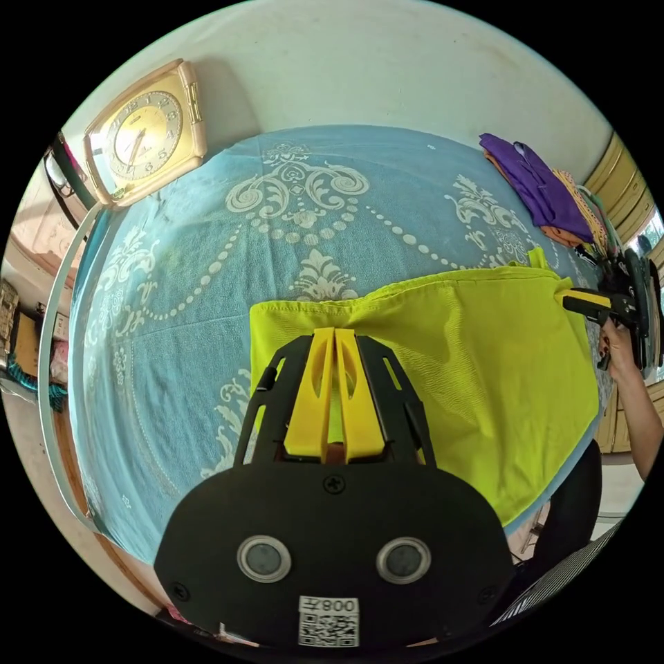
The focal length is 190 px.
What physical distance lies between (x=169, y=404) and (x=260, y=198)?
0.358 meters

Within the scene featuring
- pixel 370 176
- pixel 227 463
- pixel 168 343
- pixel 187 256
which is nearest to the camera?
pixel 227 463

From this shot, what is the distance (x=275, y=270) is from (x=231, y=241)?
101 millimetres

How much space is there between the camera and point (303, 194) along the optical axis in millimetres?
281

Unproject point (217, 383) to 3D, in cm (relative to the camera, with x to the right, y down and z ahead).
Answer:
(-13.7, 5.4, 20.3)

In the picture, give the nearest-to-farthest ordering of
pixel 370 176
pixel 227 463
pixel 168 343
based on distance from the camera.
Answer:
pixel 227 463, pixel 168 343, pixel 370 176

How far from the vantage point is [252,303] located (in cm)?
22.9

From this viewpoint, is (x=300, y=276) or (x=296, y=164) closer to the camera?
(x=300, y=276)

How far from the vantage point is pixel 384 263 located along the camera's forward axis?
248 mm

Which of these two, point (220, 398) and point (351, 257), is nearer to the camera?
point (220, 398)

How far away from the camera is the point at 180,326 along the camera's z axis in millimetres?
219

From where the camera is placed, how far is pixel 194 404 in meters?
0.194

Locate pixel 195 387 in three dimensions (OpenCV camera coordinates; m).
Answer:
(-0.170, 0.062, 0.200)

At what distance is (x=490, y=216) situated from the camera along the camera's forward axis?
0.960 ft

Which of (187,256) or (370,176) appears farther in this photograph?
(370,176)

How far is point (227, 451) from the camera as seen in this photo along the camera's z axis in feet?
0.596

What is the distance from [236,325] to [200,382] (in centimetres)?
8.5

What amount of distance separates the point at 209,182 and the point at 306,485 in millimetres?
537

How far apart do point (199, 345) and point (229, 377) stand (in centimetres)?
6.2

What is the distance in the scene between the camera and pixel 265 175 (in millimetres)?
299

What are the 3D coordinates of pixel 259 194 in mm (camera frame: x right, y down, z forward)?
(-135, -262, 283)

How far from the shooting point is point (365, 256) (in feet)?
0.821

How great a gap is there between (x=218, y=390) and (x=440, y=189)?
525mm
